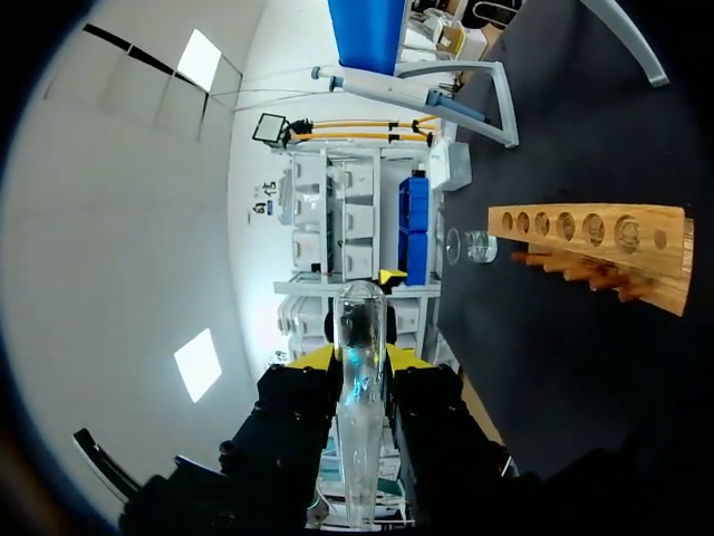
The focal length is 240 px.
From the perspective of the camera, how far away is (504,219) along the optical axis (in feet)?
0.724

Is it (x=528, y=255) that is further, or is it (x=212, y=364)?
(x=212, y=364)

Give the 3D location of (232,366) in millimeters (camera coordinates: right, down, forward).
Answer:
(-1598, 1312, 2385)

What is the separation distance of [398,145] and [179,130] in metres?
1.936

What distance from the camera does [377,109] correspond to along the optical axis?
211.5cm

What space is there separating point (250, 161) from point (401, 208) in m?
1.739

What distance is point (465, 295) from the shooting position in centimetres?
52.4

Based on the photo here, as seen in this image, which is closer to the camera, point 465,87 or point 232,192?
point 465,87

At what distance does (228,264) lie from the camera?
2.448 m

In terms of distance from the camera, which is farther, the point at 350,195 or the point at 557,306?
the point at 350,195

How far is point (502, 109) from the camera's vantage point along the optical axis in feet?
0.893

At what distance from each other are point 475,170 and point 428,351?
2.191 meters

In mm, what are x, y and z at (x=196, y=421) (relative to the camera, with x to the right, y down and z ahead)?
(-1659, 1618, 1503)

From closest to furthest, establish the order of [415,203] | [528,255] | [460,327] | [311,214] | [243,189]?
[528,255] < [460,327] < [415,203] < [311,214] < [243,189]

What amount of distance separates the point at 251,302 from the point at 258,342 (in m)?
0.551

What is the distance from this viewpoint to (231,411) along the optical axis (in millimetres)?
2169

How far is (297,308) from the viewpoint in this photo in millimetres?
2051

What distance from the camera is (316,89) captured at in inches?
82.65

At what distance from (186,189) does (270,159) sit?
38.36 inches

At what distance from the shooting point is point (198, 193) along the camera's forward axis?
5.984ft

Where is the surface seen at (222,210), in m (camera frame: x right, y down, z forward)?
(-1.567, -0.566, 2.282)

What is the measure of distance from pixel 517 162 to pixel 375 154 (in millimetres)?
1560

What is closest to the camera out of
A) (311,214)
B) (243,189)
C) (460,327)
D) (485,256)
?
(485,256)
